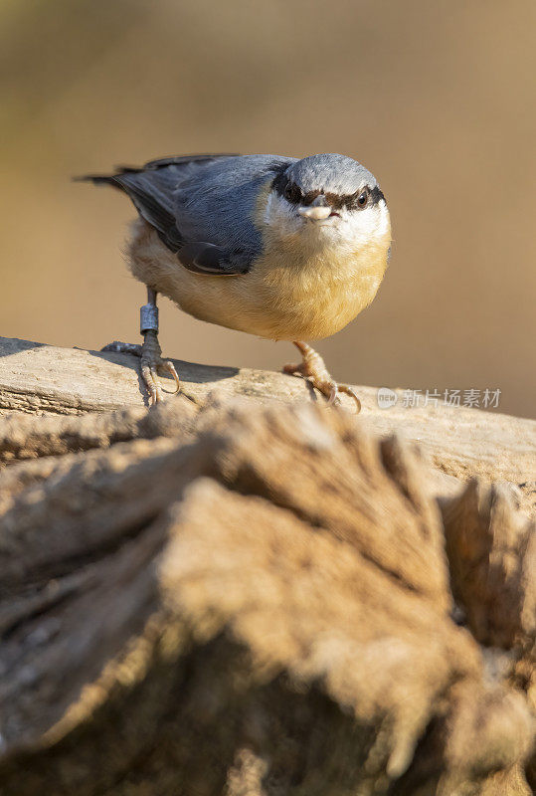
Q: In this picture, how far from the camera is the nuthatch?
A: Estimated at 14.8 in.
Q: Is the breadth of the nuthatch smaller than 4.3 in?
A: yep
